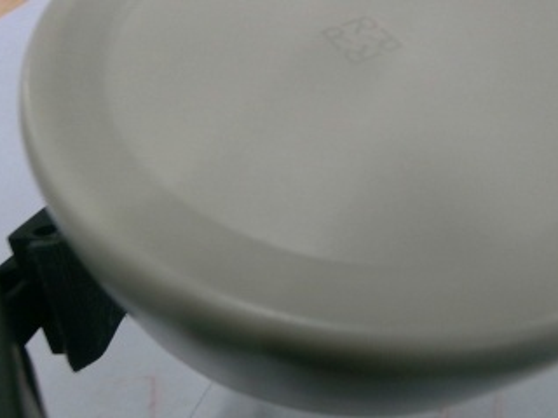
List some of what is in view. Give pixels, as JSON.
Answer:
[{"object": "bowl", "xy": [351, 157]}]

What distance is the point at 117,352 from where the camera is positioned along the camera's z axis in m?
0.179

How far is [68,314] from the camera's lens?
3.11 inches

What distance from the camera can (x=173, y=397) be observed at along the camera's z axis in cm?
16.8

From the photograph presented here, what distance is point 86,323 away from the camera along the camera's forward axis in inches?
3.19

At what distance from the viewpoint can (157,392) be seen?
6.69 inches

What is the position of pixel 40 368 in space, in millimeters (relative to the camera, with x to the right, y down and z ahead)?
(-107, 72, 177)

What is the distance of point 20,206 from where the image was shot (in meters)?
0.221

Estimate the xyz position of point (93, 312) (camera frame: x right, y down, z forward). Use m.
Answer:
(-0.039, 0.022, 0.081)

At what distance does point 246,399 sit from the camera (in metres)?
0.166

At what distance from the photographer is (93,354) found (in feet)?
0.274
